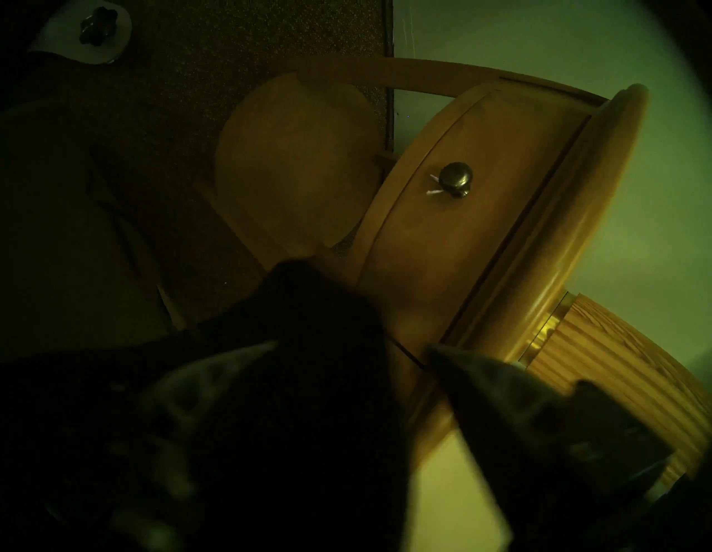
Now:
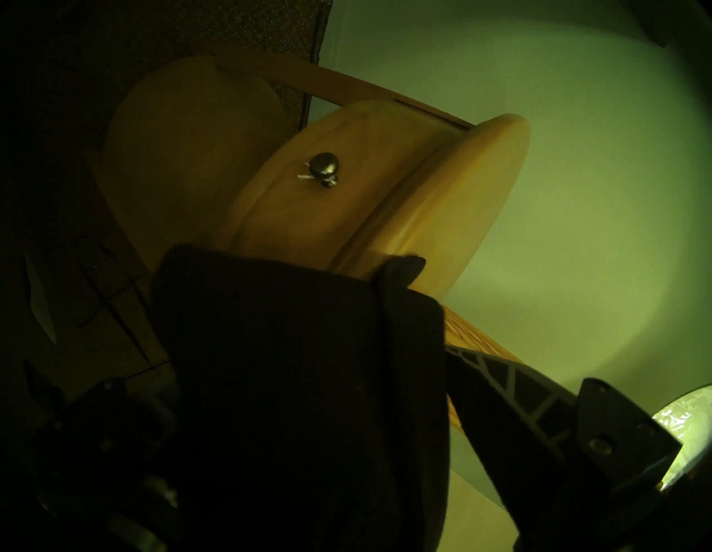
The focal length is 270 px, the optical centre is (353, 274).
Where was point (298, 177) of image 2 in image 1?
[427, 193]
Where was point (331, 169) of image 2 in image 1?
[464, 181]
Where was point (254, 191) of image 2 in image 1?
[378, 212]
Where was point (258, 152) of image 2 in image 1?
[353, 154]
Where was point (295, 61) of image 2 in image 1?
[380, 59]
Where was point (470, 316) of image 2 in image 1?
[602, 297]
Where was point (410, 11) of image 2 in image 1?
out of view
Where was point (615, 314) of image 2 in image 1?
out of view
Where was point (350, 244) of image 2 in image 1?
[499, 263]
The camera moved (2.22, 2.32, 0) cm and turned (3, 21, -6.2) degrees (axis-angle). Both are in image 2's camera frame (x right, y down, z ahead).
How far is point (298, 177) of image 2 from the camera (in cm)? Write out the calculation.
Match in image 1: (427, 193)
Lens distortion: small
With the camera's turn undone = (427, 193) rotated by (-3, -21, 6.2) degrees = (333, 214)
Parallax in y = 214 - 177 = 37 px
Pixels from centre = 214 - 274 = -60 px
Depth = (focal length * move down - pixels from centre * move ahead) / parallax = (270 * 2.32 - (-60) * 0) / 37 = (626.4 - 0) / 37 = 626.4 / 37 = 16.9 cm
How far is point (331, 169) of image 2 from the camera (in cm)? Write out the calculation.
Match in image 1: (464, 181)
Lens distortion: small
With the camera's turn undone = (464, 181) rotated by (-3, -21, 6.2) degrees = (366, 210)
Parallax in y = 210 - 169 = 41 px
Pixels from centre = 210 - 274 = -64 px
Depth = (focal length * move down - pixels from centre * move ahead) / parallax = (270 * 2.32 - (-64) * 0) / 41 = (626.4 - 0) / 41 = 626.4 / 41 = 15.3 cm
